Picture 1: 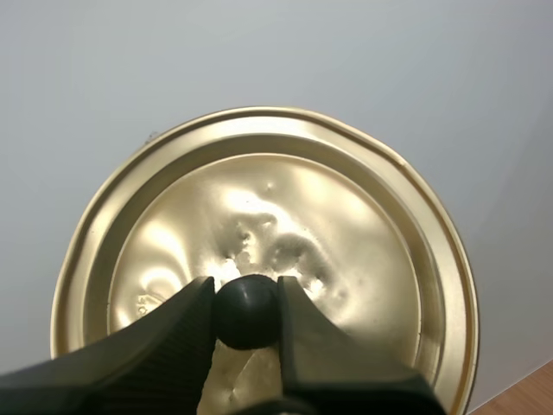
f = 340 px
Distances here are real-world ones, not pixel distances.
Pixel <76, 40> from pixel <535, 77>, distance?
Roughly 482 millimeters
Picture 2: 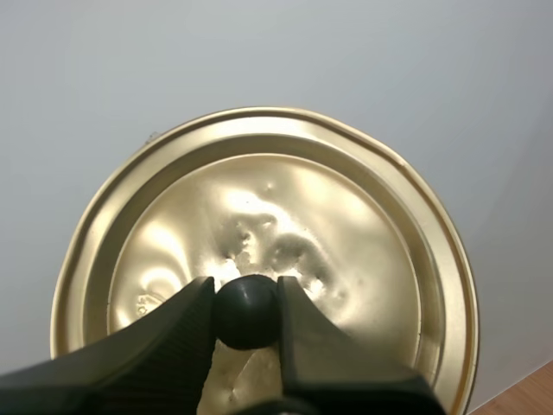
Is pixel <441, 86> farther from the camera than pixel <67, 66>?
Yep
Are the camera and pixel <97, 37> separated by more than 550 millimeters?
Nope
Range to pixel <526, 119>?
Roughly 399 millimeters
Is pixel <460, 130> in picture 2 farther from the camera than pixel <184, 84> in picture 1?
Yep
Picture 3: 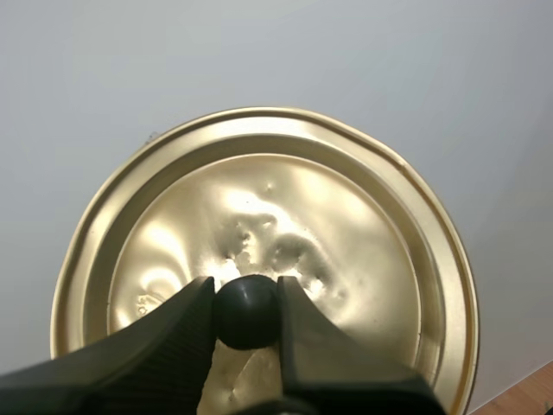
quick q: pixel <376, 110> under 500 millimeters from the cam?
Yep
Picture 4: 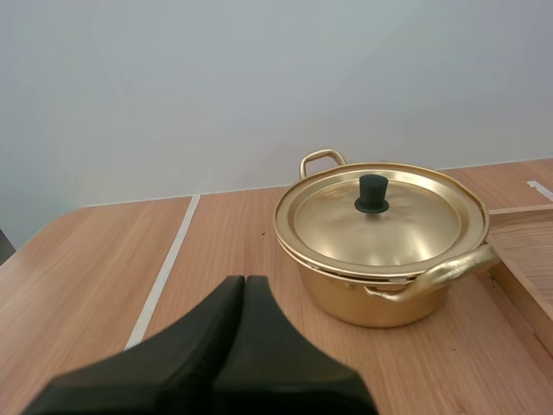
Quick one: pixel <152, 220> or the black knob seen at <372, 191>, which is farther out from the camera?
Pixel <152, 220>
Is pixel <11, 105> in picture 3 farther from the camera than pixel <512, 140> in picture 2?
Nope
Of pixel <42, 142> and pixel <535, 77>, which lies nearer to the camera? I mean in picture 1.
Pixel <42, 142>
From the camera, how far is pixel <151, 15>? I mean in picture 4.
Roughly 383 millimeters
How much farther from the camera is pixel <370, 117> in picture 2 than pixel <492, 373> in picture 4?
133 millimeters
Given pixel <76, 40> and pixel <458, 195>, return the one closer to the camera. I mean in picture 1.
Pixel <76, 40>
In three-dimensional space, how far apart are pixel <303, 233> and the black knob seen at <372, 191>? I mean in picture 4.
Roughly 64 millimeters
